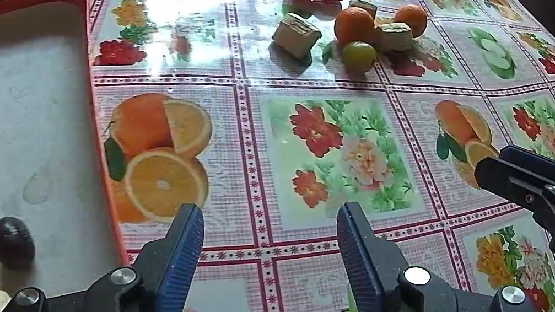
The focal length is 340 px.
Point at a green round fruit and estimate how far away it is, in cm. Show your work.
Location: (357, 55)
Endpoints: (341, 57), (376, 57)
Span in the image = 376 − 341 = 35 px
Physical span ≈ 2.8 cm
Distance = focal length × physical span ÷ span in the image = 340 × 2.8 ÷ 35 = 27.2 cm
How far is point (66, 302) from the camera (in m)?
0.07
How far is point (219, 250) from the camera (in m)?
0.17
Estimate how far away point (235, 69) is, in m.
0.25
